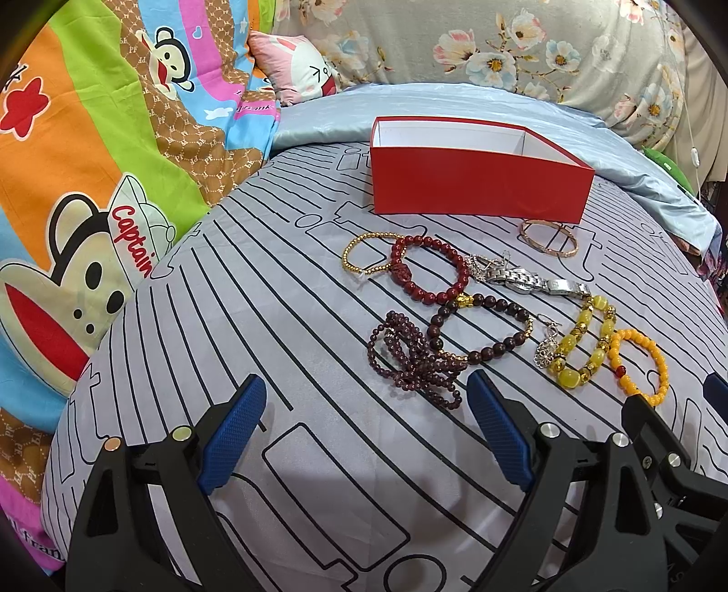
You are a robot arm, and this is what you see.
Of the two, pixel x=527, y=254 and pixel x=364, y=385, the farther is pixel x=527, y=254.
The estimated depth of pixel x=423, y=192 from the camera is 23.7 cm.
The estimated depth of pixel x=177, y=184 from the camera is 28.8 cm.
